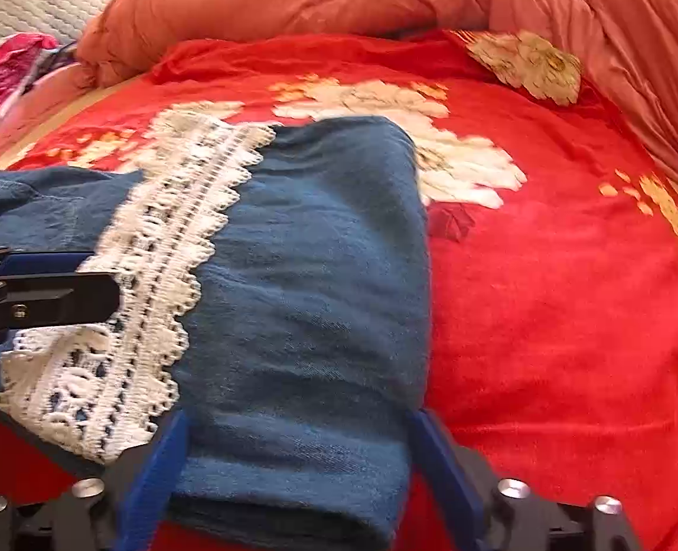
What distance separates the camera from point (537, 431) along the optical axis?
10.0 cm

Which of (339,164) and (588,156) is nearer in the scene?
(339,164)

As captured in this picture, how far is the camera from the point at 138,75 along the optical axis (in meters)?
0.687

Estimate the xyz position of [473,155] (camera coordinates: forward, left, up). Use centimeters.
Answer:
(26.2, -10.6, 9.6)

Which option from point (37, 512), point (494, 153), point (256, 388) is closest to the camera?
point (37, 512)

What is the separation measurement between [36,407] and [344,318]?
0.115 metres

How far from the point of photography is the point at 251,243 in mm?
142

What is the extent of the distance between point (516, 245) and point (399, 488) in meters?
0.135

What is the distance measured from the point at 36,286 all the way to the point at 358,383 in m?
0.115

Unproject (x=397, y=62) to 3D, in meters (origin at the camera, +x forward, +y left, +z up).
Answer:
(0.466, -0.092, 0.316)

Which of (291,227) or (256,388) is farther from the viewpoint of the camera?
(291,227)

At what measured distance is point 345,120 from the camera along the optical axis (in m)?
0.210

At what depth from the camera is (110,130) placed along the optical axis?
352 mm

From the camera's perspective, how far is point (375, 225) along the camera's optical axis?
0.486 feet

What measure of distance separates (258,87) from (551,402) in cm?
47.2

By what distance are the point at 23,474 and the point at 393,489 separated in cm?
15.1

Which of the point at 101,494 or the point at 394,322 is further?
the point at 394,322

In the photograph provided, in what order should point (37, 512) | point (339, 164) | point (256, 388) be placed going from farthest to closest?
point (339, 164) → point (256, 388) → point (37, 512)

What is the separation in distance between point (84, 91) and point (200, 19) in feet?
1.415

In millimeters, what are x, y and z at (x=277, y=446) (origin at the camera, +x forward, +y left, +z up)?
(92, 17, -47)

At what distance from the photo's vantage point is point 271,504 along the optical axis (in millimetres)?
79

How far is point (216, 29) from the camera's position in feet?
1.796

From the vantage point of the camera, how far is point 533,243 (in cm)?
17.5
